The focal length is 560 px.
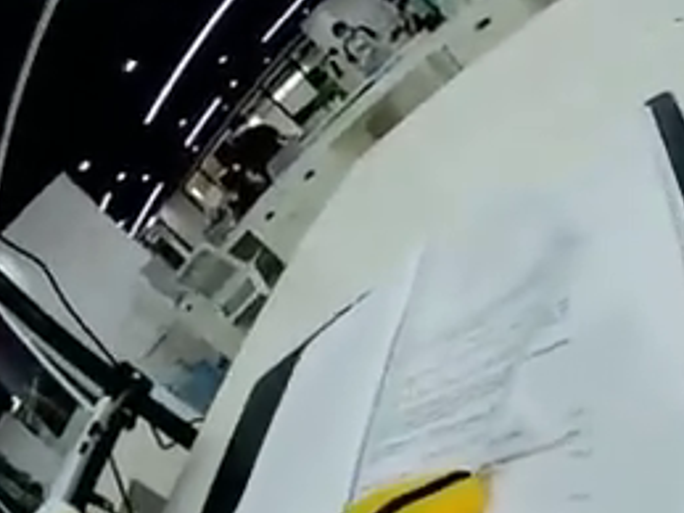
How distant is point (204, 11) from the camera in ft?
16.824

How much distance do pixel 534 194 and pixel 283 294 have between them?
54.7 centimetres

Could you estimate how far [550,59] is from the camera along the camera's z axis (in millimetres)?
593

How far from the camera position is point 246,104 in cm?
594.7

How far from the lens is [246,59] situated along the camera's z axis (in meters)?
5.957

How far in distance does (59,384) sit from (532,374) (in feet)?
1.853

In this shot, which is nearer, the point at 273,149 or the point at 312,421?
the point at 312,421

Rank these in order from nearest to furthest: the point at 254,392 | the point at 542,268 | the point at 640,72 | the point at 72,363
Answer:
the point at 542,268, the point at 640,72, the point at 254,392, the point at 72,363

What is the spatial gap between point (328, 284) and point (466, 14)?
2.292 m

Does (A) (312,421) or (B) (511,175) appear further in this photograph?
(B) (511,175)

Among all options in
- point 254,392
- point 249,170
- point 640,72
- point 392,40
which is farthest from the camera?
point 392,40

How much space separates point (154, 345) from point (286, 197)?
7.661 ft

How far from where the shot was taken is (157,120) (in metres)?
5.850

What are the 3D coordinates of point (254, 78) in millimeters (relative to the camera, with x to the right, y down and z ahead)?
(-1065, -1961, 6006)

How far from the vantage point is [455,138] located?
64.2 cm

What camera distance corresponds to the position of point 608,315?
0.182m

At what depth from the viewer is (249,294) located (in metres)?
3.435

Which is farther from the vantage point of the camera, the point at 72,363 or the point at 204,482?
the point at 72,363

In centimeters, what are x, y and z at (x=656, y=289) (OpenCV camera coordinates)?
(10.7, 1.0, 17.0)

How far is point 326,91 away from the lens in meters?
5.905

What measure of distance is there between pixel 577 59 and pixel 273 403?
447 mm

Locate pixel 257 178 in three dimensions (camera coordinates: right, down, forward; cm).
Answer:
(-77.1, -68.6, 490.8)

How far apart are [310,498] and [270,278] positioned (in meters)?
3.142
